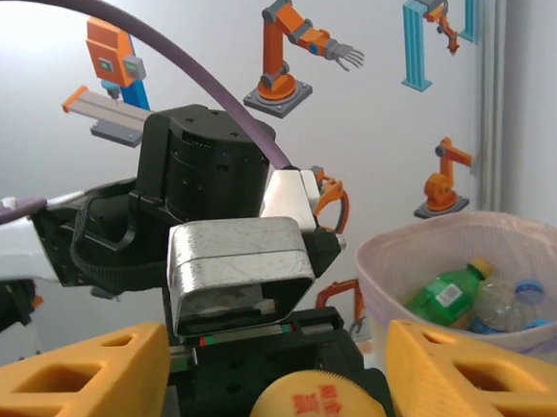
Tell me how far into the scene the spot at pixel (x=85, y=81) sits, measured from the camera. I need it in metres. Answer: About 0.61 metres from the camera.
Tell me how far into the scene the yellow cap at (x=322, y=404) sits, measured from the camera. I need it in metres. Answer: About 0.09 metres from the camera.
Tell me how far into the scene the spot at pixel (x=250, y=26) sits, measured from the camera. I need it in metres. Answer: About 0.62 metres from the camera.
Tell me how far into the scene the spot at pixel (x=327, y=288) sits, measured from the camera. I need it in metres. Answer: About 0.82 metres from the camera.
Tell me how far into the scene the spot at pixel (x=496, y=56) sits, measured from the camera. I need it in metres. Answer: About 0.68 metres from the camera.
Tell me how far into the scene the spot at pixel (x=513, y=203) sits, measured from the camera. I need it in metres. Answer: About 0.80 metres from the camera.
